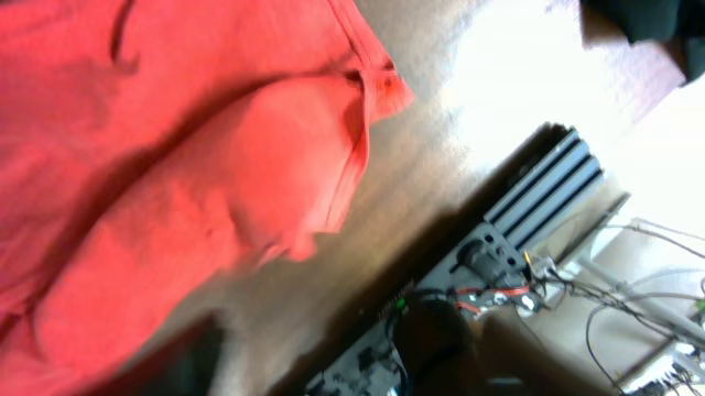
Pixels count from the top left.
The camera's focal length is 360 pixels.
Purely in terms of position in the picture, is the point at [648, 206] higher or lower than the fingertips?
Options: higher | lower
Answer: higher
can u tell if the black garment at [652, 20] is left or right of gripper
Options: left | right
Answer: right
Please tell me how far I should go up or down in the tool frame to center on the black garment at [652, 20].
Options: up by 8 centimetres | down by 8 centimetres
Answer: up by 8 centimetres
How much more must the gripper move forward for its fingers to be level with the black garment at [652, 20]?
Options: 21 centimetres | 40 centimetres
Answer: 21 centimetres
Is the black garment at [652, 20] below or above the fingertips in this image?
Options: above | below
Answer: above
